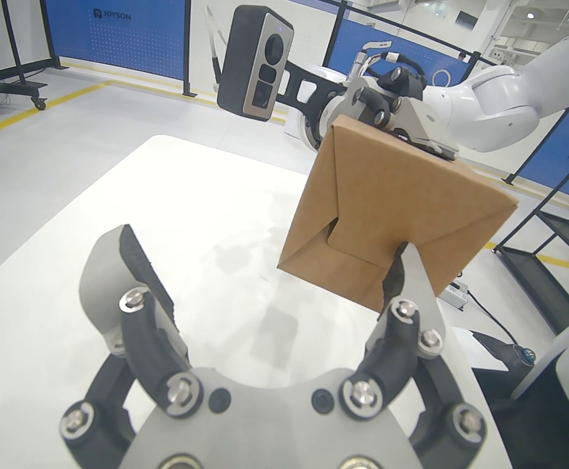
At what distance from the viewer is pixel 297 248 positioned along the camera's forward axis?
0.439 ft

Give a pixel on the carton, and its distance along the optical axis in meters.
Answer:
[399,198], 0.108 meters

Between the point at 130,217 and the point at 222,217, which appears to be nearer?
the point at 130,217

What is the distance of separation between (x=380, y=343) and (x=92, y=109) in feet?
8.616

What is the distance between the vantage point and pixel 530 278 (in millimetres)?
1577

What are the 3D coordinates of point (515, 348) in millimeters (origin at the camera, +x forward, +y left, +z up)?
(678, -671, -330)

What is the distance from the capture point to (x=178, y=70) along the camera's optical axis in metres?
2.433

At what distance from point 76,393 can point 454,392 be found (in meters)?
0.265

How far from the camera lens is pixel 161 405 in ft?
0.179

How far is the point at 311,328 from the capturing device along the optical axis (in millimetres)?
300

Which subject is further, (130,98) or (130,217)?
(130,98)

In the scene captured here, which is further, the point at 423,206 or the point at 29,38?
the point at 29,38

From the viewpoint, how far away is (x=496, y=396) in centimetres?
60.4

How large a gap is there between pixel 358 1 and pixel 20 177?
19.845ft

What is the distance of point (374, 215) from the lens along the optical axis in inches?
4.52

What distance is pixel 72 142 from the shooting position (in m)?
1.455

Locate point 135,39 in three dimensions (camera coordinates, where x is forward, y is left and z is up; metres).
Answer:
(2.233, 1.503, 1.981)

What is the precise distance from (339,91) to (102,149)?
181.6cm
